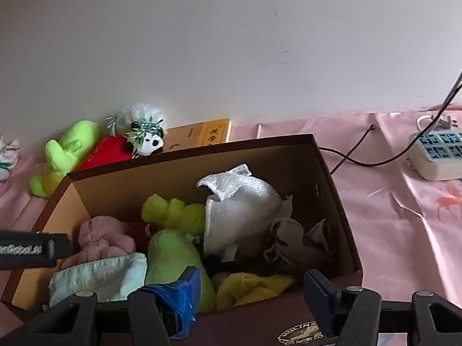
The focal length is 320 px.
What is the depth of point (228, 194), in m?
0.287
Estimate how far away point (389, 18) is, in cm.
48.4
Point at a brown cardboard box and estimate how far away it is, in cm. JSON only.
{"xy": [280, 323], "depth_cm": 22.0}
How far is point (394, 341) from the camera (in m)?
0.245
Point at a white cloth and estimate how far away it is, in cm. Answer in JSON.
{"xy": [242, 205], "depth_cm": 30.9}
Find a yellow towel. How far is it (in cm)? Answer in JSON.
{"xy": [239, 288], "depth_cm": 26.3}
